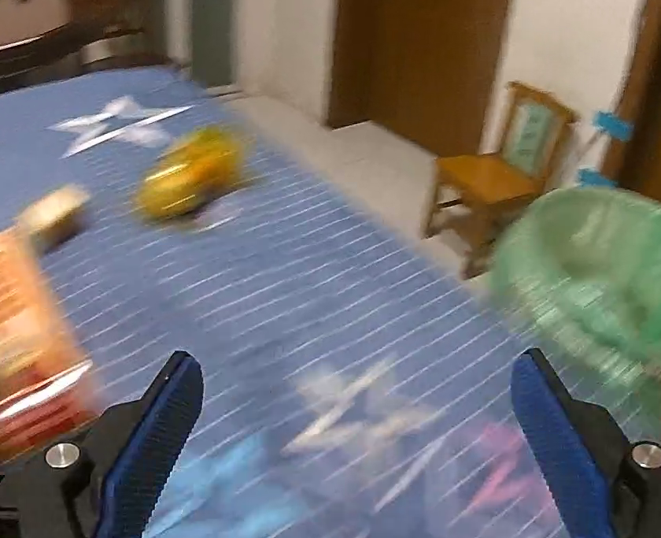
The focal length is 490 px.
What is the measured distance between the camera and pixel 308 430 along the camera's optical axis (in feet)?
0.742

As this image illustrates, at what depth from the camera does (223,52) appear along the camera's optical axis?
2373mm

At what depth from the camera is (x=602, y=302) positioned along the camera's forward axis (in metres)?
0.305

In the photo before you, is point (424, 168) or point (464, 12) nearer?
point (464, 12)

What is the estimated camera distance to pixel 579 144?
4.173 feet

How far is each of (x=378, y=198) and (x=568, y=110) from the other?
2.521 feet

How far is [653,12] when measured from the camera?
3.017 feet

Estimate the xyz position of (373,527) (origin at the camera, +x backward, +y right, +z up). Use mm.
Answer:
(-189, 17, -113)

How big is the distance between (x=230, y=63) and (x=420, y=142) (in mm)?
1156

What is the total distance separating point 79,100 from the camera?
1.721 ft

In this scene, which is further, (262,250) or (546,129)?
(546,129)

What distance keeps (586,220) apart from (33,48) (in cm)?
107.6

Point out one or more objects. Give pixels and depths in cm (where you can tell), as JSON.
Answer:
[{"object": "orange box", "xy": [31, 337]}, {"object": "blue starred cloth", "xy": [295, 272], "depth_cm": 31.6}, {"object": "small wooden chair", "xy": [500, 170], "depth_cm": 141.5}, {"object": "small beige packet", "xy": [55, 213], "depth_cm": 31.1}, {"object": "yellow bag", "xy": [193, 174], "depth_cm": 35.6}, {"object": "green bag", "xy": [618, 306]}]

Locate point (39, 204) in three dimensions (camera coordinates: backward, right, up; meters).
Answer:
(-0.317, -0.222, 0.044)

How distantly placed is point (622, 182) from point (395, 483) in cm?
158.1

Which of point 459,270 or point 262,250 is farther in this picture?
point 459,270

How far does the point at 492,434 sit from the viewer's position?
0.230 metres

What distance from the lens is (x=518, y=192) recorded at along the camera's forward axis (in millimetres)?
1319
